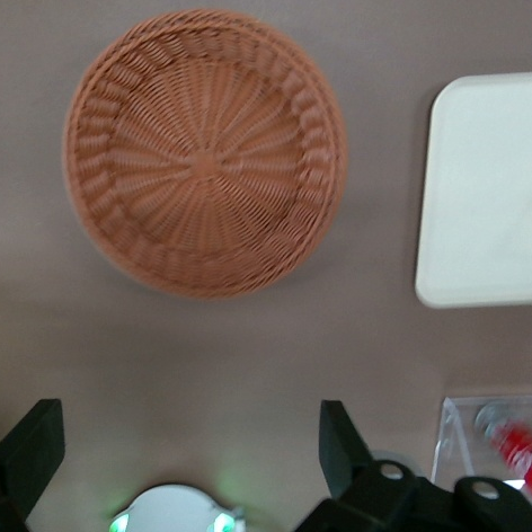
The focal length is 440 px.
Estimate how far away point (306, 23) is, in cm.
45.2
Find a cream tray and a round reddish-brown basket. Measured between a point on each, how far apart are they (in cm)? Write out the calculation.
Cream tray: at (494, 194), depth ≈ 50.8 cm
Round reddish-brown basket: at (205, 166), depth ≈ 49.3 cm
Difference across the image ≈ 33.8 cm
Depth difference = 50.8 - 49.3 = 1.5 cm
Straight-line distance = √(difference across the image² + depth difference²) = √(33.8² + 1.5²) = 33.8 cm
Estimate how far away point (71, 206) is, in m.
0.52
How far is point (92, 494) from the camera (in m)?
0.68
